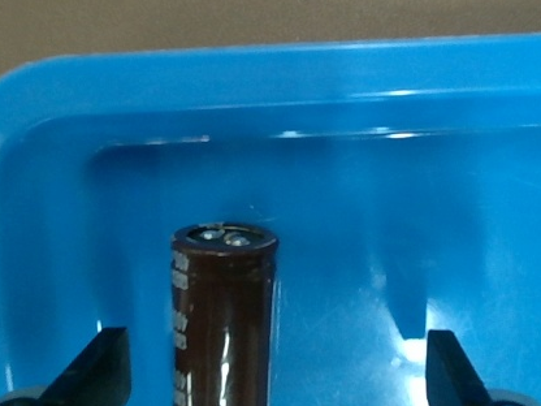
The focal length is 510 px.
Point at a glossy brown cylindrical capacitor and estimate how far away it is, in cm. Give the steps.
Pixel: (223, 259)
Opposite edges: (174, 344), (269, 345)
Apparent size = √((269 - 174)² + (345 - 344)²) = 95 px
Real size ≈ 2.6 cm
Distance = focal length · real size / apparent size = 510 · 2.6 / 95 = 14.0 cm
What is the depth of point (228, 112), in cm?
12.7
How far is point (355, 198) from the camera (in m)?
0.15
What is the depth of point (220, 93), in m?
0.12
